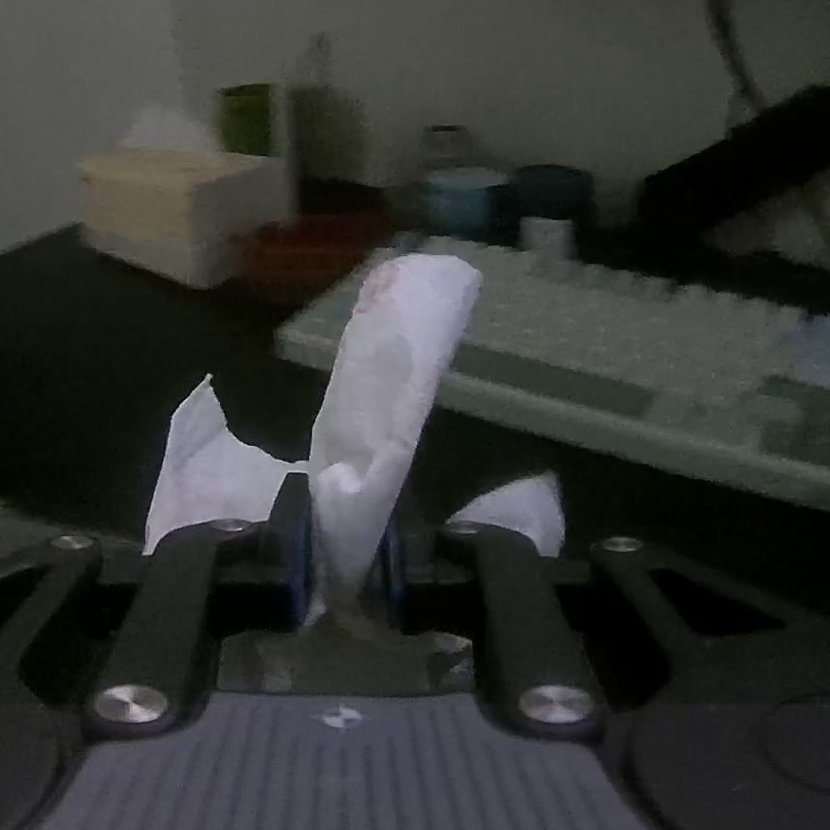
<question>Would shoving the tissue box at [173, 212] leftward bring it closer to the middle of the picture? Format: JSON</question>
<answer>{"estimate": "no"}</answer>
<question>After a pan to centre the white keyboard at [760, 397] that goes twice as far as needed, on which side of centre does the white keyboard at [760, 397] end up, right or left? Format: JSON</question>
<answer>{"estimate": "left"}</answer>
